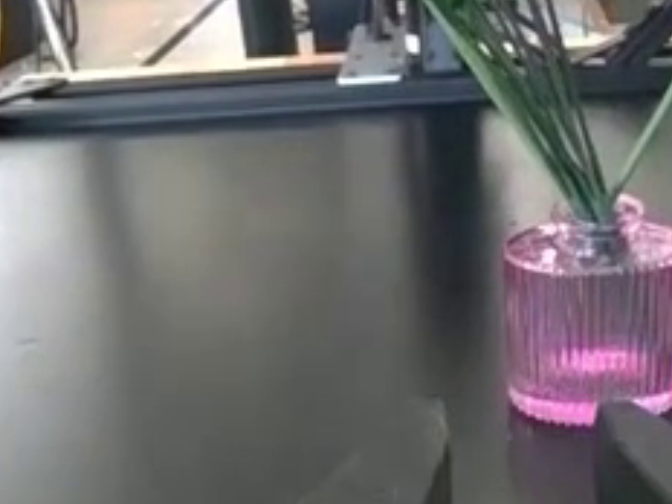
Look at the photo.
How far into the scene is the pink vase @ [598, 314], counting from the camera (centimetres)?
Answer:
31.8
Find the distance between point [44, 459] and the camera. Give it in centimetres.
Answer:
37.6
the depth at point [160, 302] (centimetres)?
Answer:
48.3
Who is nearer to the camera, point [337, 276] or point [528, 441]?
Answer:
point [528, 441]
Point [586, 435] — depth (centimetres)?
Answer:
34.3
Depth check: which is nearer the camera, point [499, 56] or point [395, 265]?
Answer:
point [499, 56]
